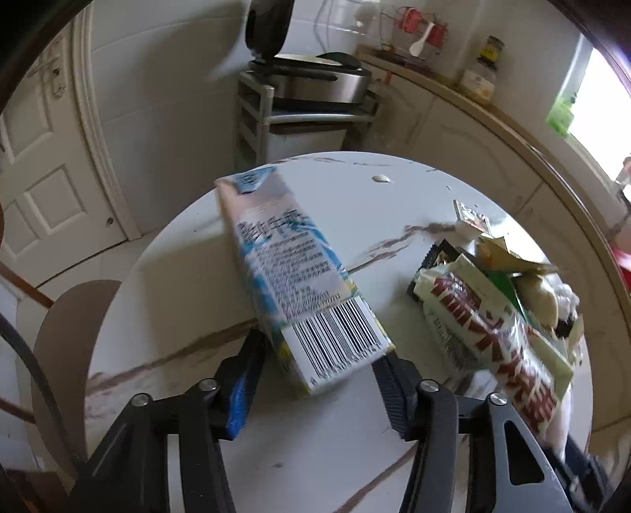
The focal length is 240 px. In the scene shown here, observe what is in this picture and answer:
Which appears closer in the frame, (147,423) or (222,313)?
(147,423)

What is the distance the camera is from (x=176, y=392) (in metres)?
0.143

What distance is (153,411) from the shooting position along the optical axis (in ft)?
0.225

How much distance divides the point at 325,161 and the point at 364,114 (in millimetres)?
694

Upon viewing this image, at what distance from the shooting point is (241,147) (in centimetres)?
96.5

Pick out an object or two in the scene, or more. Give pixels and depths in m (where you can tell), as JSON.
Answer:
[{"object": "drink carton", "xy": [292, 276]}, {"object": "round table", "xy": [177, 284], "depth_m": 0.186}]

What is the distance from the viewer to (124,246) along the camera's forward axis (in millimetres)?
1063

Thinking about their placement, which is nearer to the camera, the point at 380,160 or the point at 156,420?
the point at 156,420

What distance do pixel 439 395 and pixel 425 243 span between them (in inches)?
8.63

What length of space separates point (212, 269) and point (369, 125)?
0.992 metres

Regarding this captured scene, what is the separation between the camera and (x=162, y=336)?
161 millimetres

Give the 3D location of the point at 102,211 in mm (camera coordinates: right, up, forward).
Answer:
(-1006, 323, 879)

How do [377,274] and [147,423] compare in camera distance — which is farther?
[377,274]

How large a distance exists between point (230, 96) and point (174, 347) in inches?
41.30

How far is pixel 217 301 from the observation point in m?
0.185

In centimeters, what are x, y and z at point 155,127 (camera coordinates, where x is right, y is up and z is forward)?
(-63.5, 61.0, 75.1)

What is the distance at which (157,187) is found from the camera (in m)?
0.990

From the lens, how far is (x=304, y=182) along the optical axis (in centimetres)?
29.0
